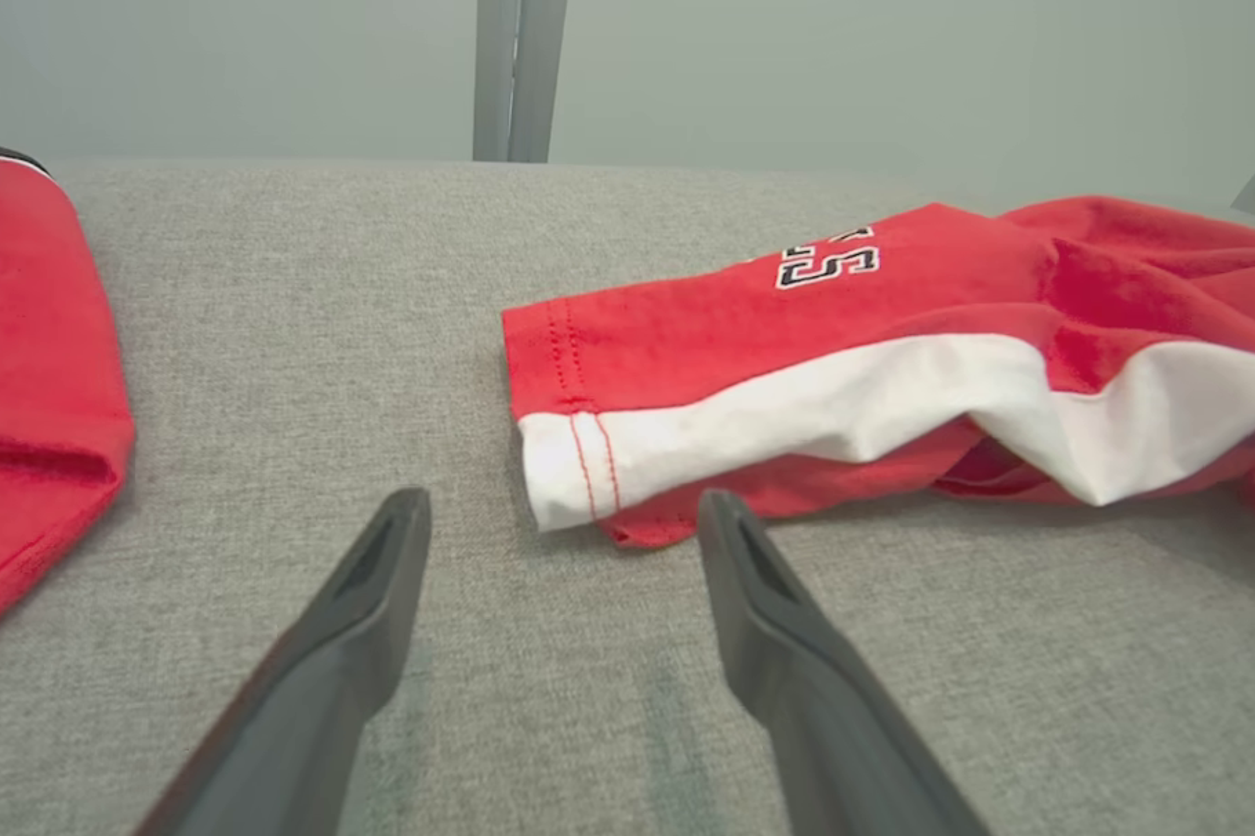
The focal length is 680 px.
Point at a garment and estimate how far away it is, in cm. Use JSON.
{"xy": [1090, 349], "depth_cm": 17.3}
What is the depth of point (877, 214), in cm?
30.8
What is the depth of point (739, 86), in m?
0.612
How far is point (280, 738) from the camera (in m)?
0.067
